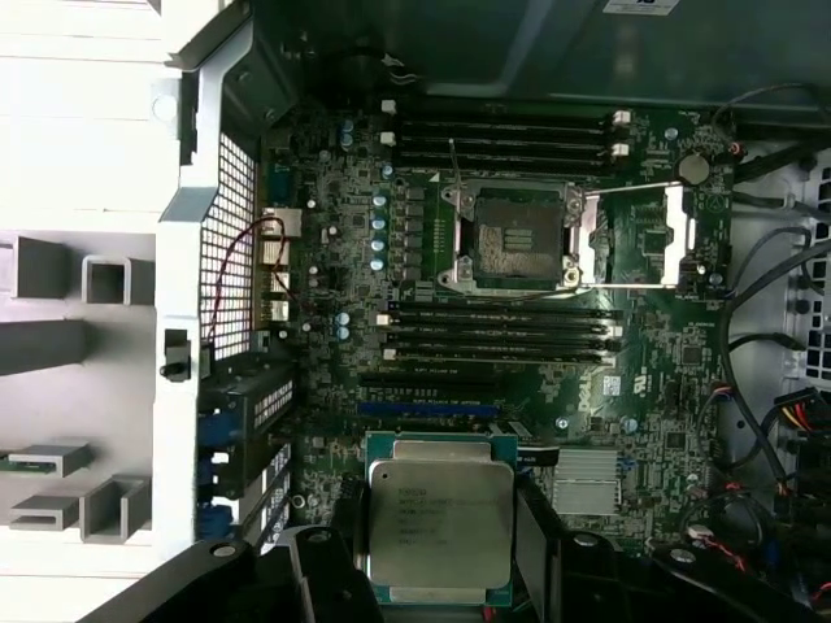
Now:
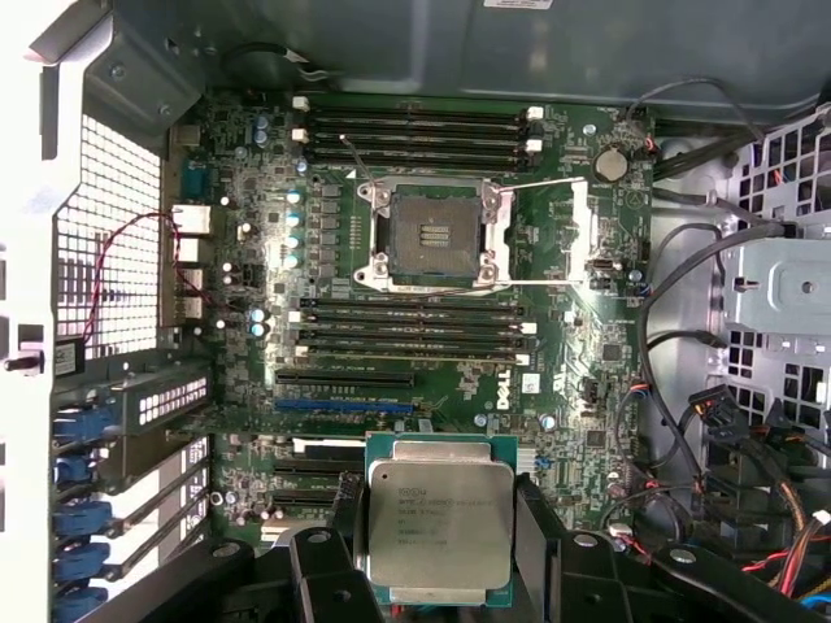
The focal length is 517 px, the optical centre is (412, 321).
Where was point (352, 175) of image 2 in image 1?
[436, 179]
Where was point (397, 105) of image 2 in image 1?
[482, 109]
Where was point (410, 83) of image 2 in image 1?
[498, 87]
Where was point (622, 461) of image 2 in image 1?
[702, 463]
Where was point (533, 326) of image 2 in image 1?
[613, 329]
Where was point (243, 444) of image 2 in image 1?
[326, 447]
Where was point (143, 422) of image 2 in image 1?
[256, 426]
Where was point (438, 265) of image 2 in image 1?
[521, 268]
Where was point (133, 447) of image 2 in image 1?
[250, 451]
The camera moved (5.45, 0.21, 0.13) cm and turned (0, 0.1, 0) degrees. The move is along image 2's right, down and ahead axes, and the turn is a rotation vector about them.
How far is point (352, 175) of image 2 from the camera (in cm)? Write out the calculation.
Match in image 1: (436, 179)
Lens distortion: small
With the camera's turn undone = (436, 179) rotated by (0, -0.1, 0) degrees = (435, 179)
Parallax in x = 435 - 352 = 83 px
Pixels from centre = 435 - 412 = 23 px
Depth = (focal length × move right - pixels from centre × move ahead) / parallax = (517 × 5.45 - 23 × 0.13) / 83 = (2817.65 - 2.99) / 83 = 2814.66 / 83 = 33.9 cm
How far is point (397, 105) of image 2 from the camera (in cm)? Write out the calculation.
Match in image 1: (482, 109)
Lens distortion: small
With the camera's turn undone = (482, 109) rotated by (0, -0.1, 0) degrees = (481, 109)
Parallax in x = 481 - 397 = 84 px
Pixels from centre = 481 - 412 = 69 px
Depth = (focal length × move right - pixels from centre × move ahead) / parallax = (517 × 5.45 - 69 × 0.13) / 84 = (2817.65 - 8.97) / 84 = 2808.68 / 84 = 33.4 cm
